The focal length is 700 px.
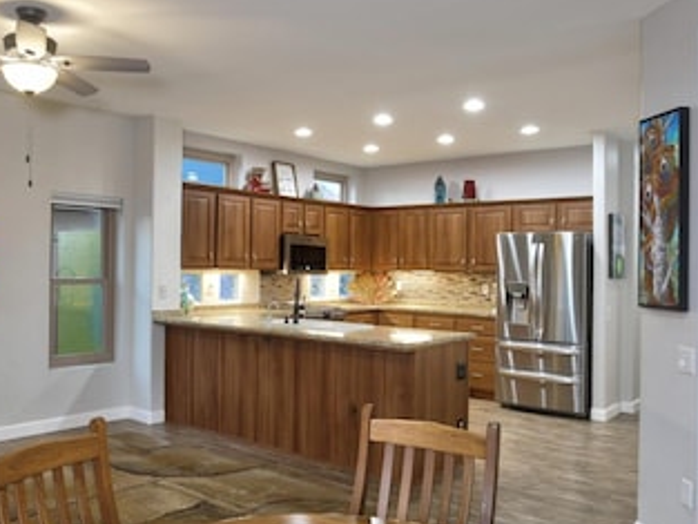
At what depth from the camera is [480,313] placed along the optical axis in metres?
8.28

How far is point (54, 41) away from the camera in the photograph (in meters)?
3.77

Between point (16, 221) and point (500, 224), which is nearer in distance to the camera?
point (16, 221)

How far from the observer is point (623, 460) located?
559 centimetres

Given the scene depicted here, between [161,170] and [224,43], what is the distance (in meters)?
2.16

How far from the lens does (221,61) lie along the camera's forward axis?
455 centimetres

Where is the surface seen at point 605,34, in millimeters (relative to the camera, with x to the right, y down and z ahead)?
(1411, -1264, 4295)

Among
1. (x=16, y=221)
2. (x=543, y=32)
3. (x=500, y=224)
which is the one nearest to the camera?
(x=543, y=32)

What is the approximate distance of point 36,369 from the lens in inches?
213

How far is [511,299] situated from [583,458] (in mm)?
2246

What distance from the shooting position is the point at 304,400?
17.3 feet

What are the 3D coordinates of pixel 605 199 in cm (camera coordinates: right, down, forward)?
(240, -57, 715)

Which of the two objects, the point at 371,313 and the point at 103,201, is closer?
the point at 103,201

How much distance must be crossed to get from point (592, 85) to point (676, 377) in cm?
259

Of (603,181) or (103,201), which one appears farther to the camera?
(603,181)

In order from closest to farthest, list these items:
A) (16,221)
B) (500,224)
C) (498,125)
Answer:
1. (16,221)
2. (498,125)
3. (500,224)

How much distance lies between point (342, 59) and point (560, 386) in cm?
420

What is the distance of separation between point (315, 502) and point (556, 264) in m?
4.04

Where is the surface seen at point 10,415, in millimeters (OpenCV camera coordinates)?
(-2720, 1231, 5209)

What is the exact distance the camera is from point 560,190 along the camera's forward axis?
322 inches

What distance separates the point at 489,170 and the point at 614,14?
465cm

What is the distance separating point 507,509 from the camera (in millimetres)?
4242

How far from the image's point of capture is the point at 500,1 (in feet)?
12.2
